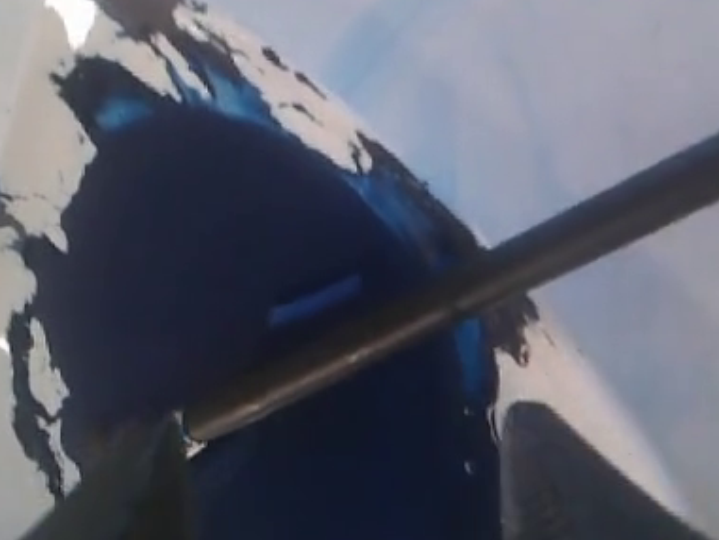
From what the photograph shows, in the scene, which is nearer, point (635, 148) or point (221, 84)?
point (635, 148)

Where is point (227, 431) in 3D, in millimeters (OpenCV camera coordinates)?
(-38, 46, 266)

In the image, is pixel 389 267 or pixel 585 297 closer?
pixel 585 297

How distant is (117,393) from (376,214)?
13.0 centimetres

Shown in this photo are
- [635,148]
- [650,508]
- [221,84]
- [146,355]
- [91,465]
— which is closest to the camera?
[650,508]

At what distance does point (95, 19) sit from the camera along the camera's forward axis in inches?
9.79

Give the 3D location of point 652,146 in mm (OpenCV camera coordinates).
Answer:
(59, -25, 189)

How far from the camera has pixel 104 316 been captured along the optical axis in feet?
0.988

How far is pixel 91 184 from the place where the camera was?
0.288 metres

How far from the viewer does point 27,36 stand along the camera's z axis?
300 millimetres

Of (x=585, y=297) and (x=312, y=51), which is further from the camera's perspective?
(x=312, y=51)

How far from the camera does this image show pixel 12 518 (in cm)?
34.4

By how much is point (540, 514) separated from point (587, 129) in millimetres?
113

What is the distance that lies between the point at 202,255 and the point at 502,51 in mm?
109

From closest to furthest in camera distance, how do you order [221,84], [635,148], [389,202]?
1. [635,148]
2. [389,202]
3. [221,84]

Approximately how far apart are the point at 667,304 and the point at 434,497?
3.14 inches

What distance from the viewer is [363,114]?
0.229m

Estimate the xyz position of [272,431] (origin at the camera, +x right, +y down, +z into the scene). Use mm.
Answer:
(-25, 46, 268)

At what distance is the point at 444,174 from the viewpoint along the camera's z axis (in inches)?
8.63

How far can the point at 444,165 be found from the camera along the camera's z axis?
21.9 centimetres

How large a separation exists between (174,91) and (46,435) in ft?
0.490

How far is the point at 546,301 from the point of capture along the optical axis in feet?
0.692

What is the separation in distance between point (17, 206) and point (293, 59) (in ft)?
0.392
